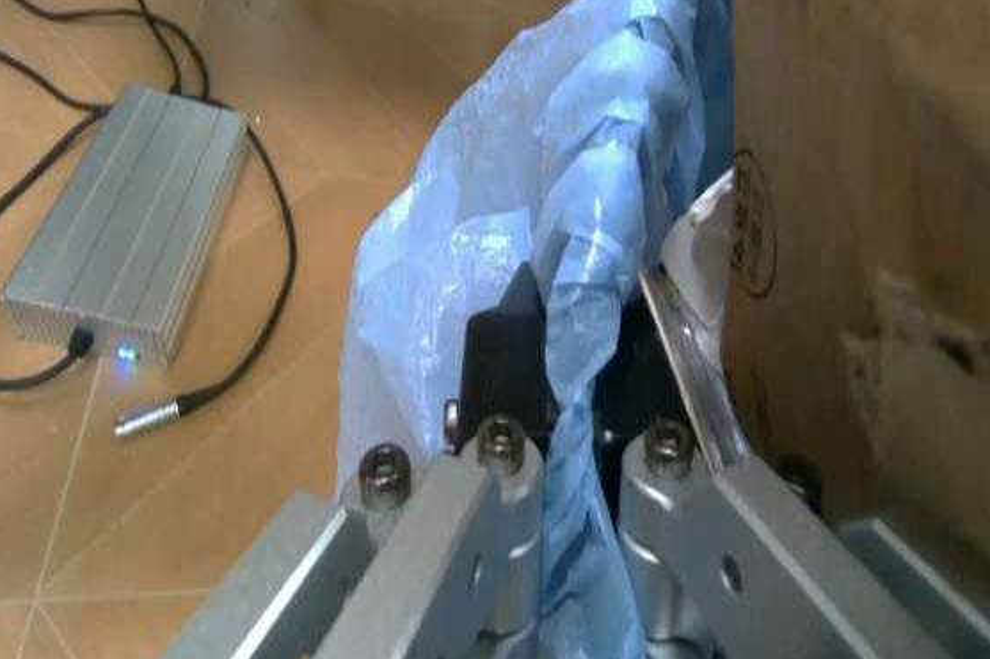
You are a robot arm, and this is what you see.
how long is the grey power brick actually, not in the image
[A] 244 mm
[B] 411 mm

[A]

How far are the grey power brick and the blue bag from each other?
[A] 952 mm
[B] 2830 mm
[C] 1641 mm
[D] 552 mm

[D]

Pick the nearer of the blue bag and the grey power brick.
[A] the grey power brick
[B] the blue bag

[B]

